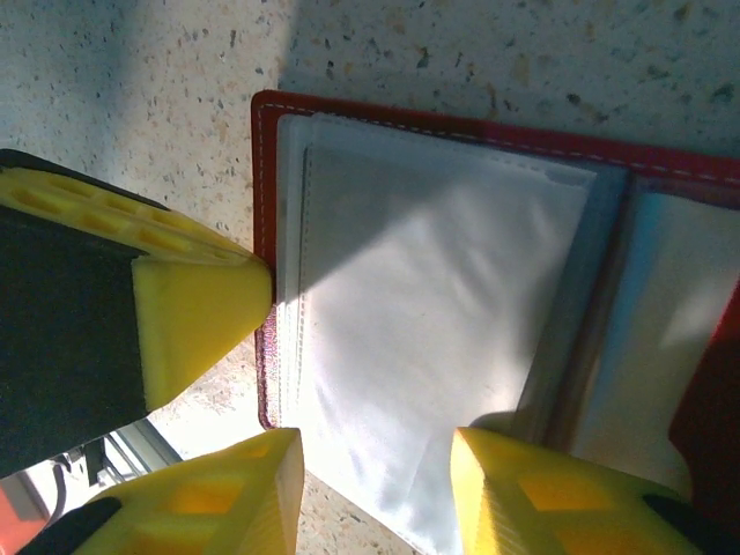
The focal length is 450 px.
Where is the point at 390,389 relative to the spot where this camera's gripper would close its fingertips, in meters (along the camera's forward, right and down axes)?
(0.011, 0.003, -0.010)

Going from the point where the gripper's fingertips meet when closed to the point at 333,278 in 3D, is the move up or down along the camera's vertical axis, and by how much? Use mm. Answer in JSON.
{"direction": "up", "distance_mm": 36}

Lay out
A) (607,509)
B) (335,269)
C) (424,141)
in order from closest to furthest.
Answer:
(607,509), (424,141), (335,269)

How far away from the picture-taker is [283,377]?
13.1 cm

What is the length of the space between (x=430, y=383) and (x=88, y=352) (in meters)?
0.069

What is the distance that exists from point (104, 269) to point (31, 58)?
18.2 centimetres

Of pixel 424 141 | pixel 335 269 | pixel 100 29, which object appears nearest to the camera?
pixel 424 141

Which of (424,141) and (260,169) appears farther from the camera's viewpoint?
(260,169)

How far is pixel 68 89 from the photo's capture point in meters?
0.185

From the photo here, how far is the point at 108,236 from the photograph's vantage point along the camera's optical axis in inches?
3.48

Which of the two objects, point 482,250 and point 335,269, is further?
point 335,269

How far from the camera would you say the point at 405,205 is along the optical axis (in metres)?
0.086

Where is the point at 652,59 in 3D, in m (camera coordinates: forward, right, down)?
(0.065, 0.041, -0.032)

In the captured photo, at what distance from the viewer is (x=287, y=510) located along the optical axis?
78 mm

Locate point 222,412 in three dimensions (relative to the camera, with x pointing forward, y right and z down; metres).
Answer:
(0.178, -0.059, 0.051)

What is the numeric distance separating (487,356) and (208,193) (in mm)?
102

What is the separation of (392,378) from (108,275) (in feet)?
0.202

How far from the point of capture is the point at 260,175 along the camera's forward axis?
12.2cm

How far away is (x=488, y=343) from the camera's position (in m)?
0.085

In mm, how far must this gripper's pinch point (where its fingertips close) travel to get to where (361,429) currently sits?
23

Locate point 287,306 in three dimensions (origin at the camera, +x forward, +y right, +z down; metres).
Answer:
(0.118, -0.022, 0.006)

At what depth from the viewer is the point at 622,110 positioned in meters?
0.068

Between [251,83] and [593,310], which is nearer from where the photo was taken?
[593,310]

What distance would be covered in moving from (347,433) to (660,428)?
73 mm

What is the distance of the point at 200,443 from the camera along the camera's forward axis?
200 mm

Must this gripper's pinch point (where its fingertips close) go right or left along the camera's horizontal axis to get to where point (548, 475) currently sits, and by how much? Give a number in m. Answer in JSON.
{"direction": "right", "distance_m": 0.026}

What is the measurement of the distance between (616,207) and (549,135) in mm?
16
